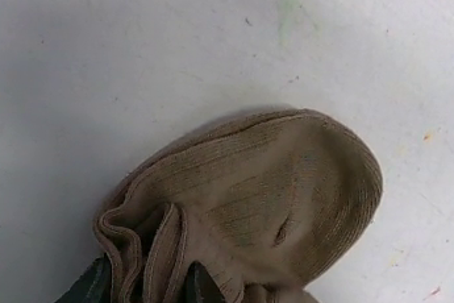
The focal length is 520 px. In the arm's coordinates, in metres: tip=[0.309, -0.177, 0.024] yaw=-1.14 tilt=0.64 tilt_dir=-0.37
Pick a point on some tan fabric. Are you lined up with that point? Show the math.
Tan fabric: at (263, 198)
Where the gripper would land if it went straight down: (152, 272)
Gap right in the image ≈ 0.045 m
Gap up in the image ≈ 0.011 m
Image right, in the arm's axes = (cos(yaw), sin(yaw)) = (cos(-1.14), sin(-1.14)) = (0.418, -0.909)
Image up, in the arm's axes = (-sin(yaw), cos(yaw)) = (0.909, 0.418)
Move = gap right × image right + gap up × image up = 0.045 × (0.418, -0.909) + 0.011 × (0.909, 0.418) = (0.029, -0.036) m
Goal = tip + move = (0.309, -0.177) + (0.029, -0.036) = (0.338, -0.213) m
Length of the move = √(0.029² + (-0.036)²) = 0.046 m
Lined up (within 0.02 m)? 0.046 ≥ 0.02, so no
